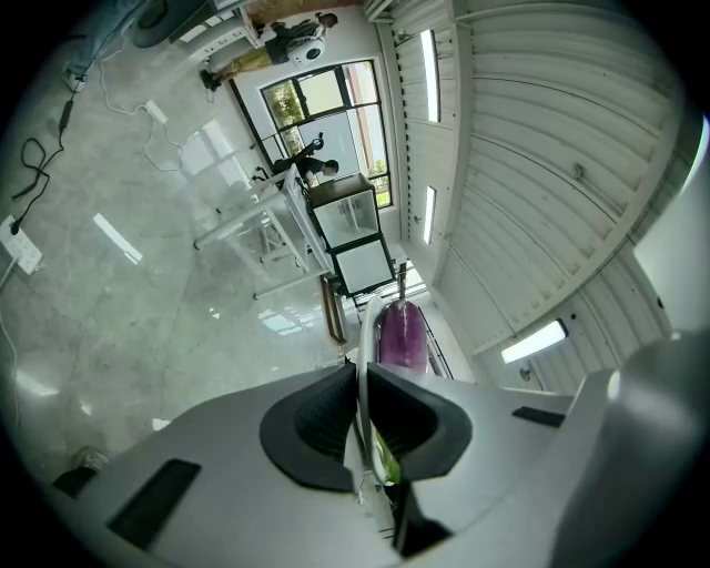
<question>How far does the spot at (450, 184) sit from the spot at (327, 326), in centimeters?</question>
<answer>336.2 cm</answer>
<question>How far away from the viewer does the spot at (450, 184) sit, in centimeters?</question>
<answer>211.2 cm</answer>
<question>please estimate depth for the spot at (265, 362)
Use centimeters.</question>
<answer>124.0 cm</answer>
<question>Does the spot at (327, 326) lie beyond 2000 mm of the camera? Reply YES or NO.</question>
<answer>YES</answer>
